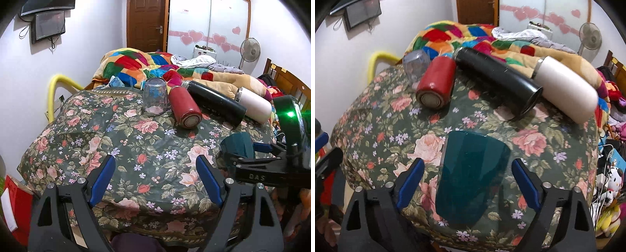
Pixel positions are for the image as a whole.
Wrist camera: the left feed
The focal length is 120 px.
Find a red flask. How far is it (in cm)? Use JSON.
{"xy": [184, 107], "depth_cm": 25.6}
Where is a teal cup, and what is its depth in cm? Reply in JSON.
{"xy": [238, 146], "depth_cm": 17.6}
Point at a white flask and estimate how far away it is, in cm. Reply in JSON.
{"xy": [254, 105], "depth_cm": 27.3}
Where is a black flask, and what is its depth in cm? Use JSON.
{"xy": [214, 101], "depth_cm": 29.6}
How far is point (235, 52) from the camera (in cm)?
153.3
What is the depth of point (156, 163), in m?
0.223
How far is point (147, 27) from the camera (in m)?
1.963
